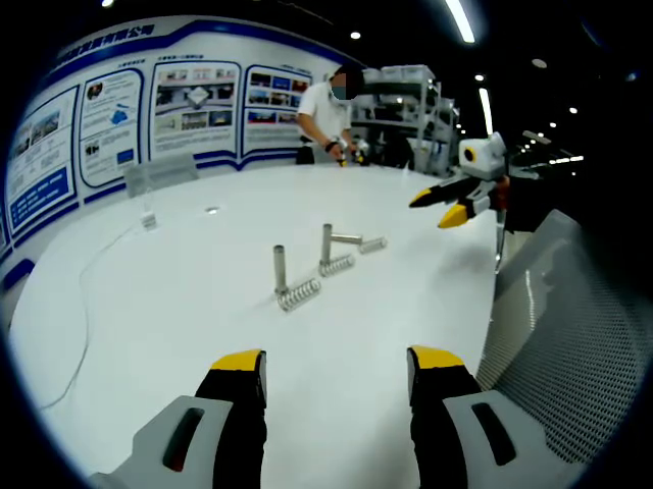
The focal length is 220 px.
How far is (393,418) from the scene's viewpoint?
0.395 ft

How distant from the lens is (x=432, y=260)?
33.6 centimetres

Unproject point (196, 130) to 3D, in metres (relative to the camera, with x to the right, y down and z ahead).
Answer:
(-1.304, -1.147, 1.542)

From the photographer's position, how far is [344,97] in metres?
1.21

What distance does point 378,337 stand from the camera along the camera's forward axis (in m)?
0.19

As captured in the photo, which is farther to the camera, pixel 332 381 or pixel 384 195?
pixel 384 195

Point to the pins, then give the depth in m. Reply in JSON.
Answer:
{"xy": [281, 269], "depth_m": 0.222}

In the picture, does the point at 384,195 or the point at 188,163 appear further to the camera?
the point at 188,163

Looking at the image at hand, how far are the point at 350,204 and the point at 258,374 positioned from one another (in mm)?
530

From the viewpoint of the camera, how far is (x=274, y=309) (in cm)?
21.8

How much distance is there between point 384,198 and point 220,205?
1.607 ft

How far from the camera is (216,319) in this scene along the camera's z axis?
19.3cm

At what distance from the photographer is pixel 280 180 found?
803 millimetres

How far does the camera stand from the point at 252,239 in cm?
35.1

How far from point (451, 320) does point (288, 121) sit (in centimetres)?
269.1

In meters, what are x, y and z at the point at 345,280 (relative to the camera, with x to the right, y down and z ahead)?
(0.017, 0.039, 0.273)

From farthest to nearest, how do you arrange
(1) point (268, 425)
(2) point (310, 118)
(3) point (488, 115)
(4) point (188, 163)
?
(3) point (488, 115)
(2) point (310, 118)
(4) point (188, 163)
(1) point (268, 425)

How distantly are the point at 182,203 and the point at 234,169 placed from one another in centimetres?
177.8
